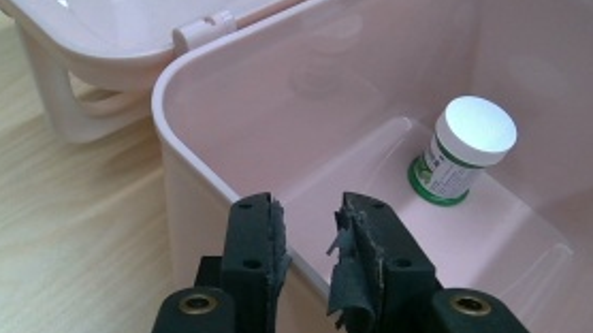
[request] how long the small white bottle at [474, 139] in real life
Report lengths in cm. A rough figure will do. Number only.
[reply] 6
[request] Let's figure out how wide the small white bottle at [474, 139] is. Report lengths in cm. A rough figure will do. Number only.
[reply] 3
